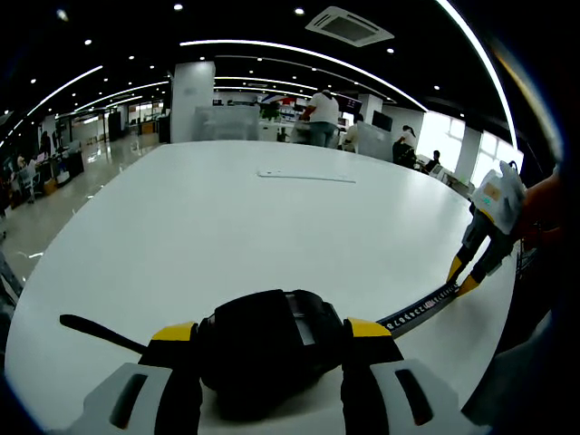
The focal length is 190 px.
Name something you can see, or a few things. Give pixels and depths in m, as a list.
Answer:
- black tape measure case (269, 348): 0.066 m

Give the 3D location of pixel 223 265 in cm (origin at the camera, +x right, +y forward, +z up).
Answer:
(-6.7, 21.1, -4.0)

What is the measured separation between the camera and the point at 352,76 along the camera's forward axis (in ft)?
13.49

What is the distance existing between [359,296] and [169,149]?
33.27 inches

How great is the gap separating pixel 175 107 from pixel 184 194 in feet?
16.70

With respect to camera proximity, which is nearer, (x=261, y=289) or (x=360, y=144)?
(x=261, y=289)

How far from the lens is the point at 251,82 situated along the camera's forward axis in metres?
5.29

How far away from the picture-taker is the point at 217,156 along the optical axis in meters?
0.59

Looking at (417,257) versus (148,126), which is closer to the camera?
(417,257)

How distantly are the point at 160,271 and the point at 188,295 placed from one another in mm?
50

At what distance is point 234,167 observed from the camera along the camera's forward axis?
1.664 ft

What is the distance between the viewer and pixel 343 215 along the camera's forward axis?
347mm

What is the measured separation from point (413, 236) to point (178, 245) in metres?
0.41

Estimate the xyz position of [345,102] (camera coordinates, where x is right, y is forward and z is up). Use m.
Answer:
(1.596, 3.849, 3.174)

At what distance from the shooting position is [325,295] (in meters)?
0.19

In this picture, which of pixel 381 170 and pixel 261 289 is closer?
pixel 261 289

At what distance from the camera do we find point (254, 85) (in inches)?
212.36

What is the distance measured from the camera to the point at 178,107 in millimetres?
3655
